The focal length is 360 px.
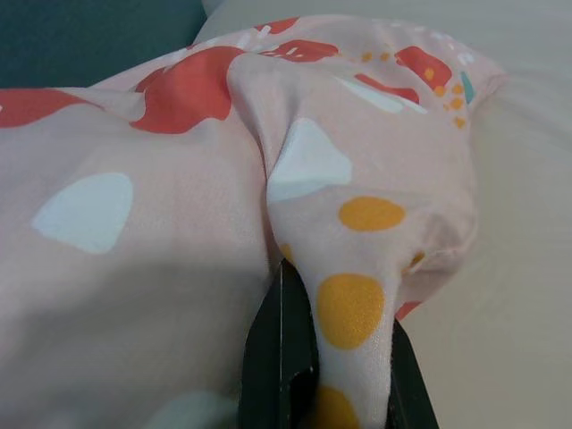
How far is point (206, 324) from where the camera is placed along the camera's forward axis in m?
0.088

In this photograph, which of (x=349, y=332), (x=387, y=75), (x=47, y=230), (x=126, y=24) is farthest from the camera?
(x=126, y=24)

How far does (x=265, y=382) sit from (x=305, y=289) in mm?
20

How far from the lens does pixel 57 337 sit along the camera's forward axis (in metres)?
0.081

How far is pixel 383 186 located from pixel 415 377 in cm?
5.8

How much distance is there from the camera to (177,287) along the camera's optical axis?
0.091m

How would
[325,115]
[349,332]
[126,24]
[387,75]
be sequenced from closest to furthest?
[349,332] < [325,115] < [387,75] < [126,24]

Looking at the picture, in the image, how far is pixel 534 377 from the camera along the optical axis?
0.228 m

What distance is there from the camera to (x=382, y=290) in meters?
0.068

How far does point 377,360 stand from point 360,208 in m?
0.037

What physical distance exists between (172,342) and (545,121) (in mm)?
388

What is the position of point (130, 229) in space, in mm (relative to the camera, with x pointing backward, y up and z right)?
(-94, -6, -42)

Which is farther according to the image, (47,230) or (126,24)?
(126,24)

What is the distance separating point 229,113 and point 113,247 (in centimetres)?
6.4

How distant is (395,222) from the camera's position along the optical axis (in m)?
0.081

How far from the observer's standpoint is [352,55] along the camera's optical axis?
24.9cm

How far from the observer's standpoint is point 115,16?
1.512 feet

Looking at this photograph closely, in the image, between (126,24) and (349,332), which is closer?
(349,332)

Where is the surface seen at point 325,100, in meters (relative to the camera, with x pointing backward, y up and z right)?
(-0.129, 0.039, 0.013)

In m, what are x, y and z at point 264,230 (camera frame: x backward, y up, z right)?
(-0.101, -0.006, -0.007)

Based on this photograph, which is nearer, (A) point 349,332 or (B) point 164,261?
(A) point 349,332

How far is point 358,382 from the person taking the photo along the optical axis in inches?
2.41

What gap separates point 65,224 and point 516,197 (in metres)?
0.325
